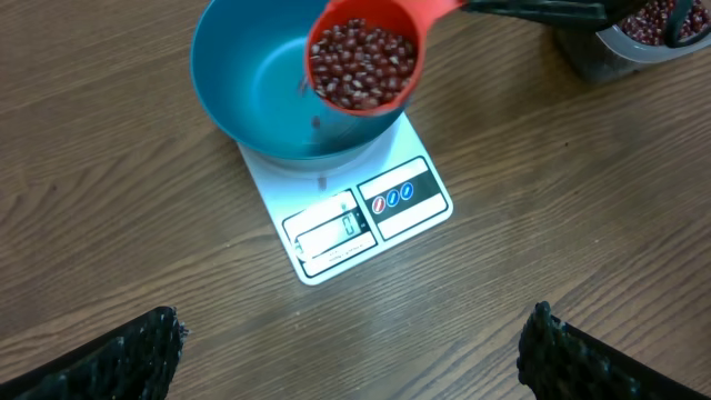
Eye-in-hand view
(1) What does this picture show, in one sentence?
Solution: It shows a red scoop of dark beans tilted over a blue bowl on a digital scale, as if the beans are being poured in to be weighed.
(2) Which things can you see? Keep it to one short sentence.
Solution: I see a red scoop, dark beans, a blue bowl, a digital scale, a container of beans, a wood-grain surface and black gripper fingers.
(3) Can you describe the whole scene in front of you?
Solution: A red scoop full of small dark reddish-brown beans is held over a blue bowl that sits on a digital kitchen scale. The scale rests on a brown wood-grain surface, and a container with more of the beans is in the upper right corner. Two dark gripper fingers are visible at the bottom corners of the view.
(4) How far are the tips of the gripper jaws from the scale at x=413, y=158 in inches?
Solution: 9.9 in
